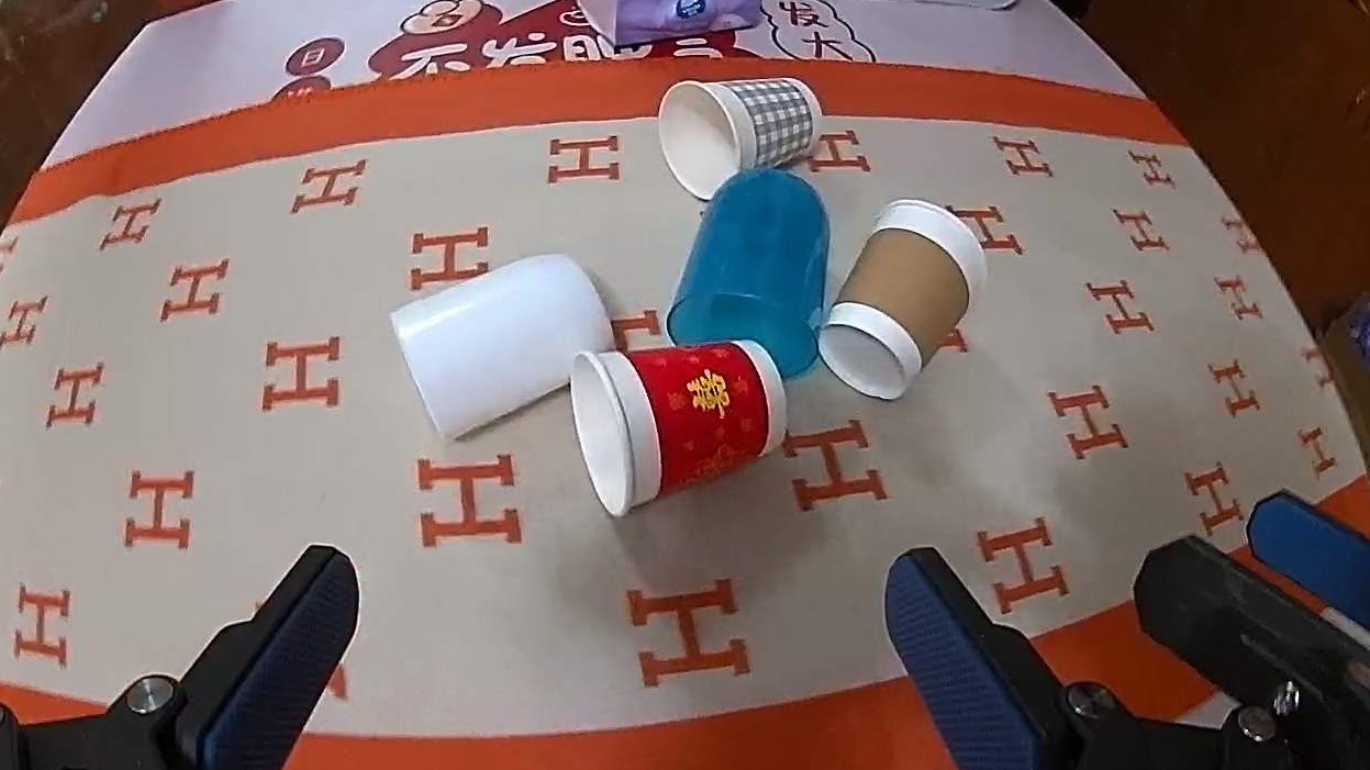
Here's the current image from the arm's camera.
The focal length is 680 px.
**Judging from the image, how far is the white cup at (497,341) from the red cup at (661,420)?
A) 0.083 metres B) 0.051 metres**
A

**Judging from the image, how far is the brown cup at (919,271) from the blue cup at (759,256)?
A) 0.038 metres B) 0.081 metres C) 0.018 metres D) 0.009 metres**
B

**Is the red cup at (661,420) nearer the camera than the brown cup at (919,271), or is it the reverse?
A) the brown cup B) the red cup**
B

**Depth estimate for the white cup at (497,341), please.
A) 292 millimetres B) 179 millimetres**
A

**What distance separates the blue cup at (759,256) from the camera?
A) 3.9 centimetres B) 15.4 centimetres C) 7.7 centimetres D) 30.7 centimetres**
D

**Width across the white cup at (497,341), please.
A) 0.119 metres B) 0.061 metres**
B

